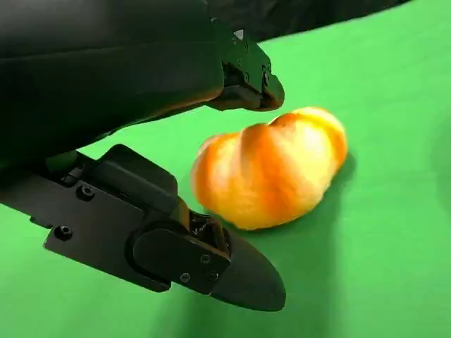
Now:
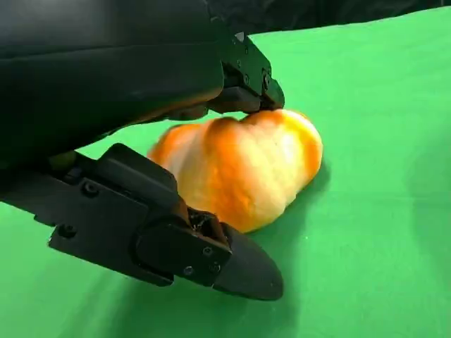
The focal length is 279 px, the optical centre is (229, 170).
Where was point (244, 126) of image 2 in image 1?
[277, 129]
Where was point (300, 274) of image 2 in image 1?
[346, 250]
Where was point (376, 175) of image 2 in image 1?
[399, 157]
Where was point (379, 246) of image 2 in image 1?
[413, 217]
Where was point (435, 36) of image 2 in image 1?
[435, 22]
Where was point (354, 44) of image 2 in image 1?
[357, 39]
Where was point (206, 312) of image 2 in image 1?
hidden
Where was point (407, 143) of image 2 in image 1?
[423, 125]
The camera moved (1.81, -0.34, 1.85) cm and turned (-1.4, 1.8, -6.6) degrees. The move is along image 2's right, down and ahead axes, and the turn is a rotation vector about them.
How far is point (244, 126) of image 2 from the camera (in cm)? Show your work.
Same point in image 1: (277, 129)
Lens distortion: small
Corrected for the turn = (277, 129) rotated by (1.4, -1.8, 6.6) degrees = (273, 128)
Parallax in x = 273 - 244 = 29 px
Pixels from centre = 273 - 229 = 44 px
Depth = (focal length * move right - pixels from centre * move ahead) / parallax = (279 * 1.81 - 44 * 1.85) / 29 = (504.99 - 81.4) / 29 = 423.59 / 29 = 14.6 cm
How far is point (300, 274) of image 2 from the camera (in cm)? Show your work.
Same point in image 1: (346, 250)
Lens distortion: small
Corrected for the turn = (346, 250) rotated by (1.4, -1.8, 6.6) degrees = (326, 254)
Parallax in x = 326 - 300 = 26 px
Pixels from centre = 326 - 229 = 97 px
Depth = (focal length * move right - pixels from centre * move ahead) / parallax = (279 * 1.81 - 97 * 1.85) / 26 = (504.99 - 179.45) / 26 = 325.54 / 26 = 12.5 cm
